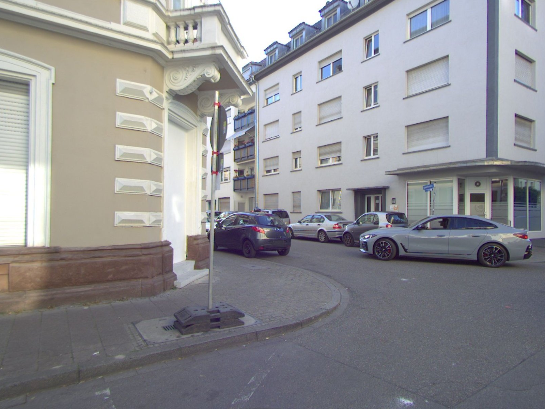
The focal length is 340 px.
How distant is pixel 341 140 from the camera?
67.6 feet

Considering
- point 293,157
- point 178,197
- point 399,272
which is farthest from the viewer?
point 293,157

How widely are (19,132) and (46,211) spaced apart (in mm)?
1268

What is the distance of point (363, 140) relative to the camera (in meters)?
19.6

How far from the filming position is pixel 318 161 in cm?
2353

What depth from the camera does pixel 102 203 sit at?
18.0 feet

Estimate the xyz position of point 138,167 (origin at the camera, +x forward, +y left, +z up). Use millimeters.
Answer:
(5801, 2351, 622)

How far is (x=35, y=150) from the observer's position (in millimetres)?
4972

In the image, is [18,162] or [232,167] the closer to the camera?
[18,162]

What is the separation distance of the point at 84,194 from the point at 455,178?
16340mm

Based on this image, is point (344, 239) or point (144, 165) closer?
point (144, 165)

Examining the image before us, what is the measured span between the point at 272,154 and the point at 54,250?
22343 millimetres

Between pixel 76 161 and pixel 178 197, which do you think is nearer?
pixel 76 161

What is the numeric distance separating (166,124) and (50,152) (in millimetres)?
2470

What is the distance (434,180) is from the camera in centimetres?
1601

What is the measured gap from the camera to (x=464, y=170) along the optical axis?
14791 millimetres

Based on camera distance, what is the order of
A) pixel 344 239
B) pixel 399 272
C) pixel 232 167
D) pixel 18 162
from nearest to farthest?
pixel 18 162
pixel 399 272
pixel 344 239
pixel 232 167

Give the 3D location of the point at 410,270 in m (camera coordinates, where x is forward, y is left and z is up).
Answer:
(8.61, -3.51, -1.61)

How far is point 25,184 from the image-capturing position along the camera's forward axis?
4937 millimetres

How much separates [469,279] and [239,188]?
24910 millimetres

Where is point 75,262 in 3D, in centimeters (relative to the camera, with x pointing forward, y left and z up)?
(511, 307, -87)

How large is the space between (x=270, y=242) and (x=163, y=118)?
5642mm

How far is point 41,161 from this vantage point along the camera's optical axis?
4.98 metres
